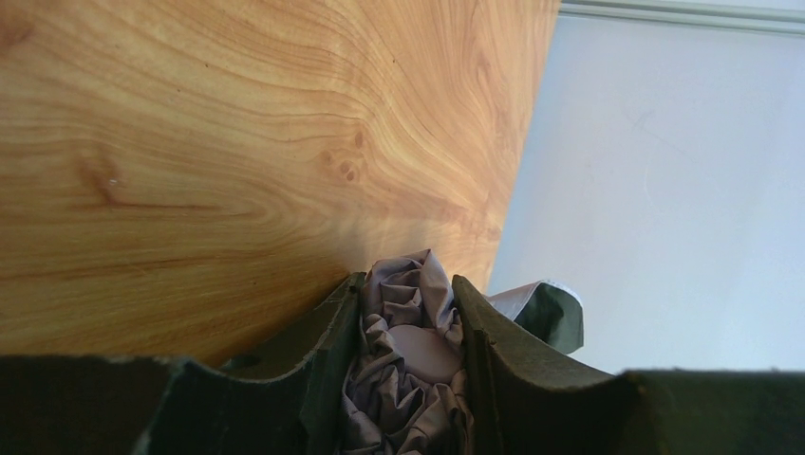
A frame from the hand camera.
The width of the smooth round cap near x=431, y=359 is 1.3 cm.
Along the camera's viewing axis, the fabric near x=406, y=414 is 10.3 cm out.
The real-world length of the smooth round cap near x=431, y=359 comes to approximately 2.2 cm.
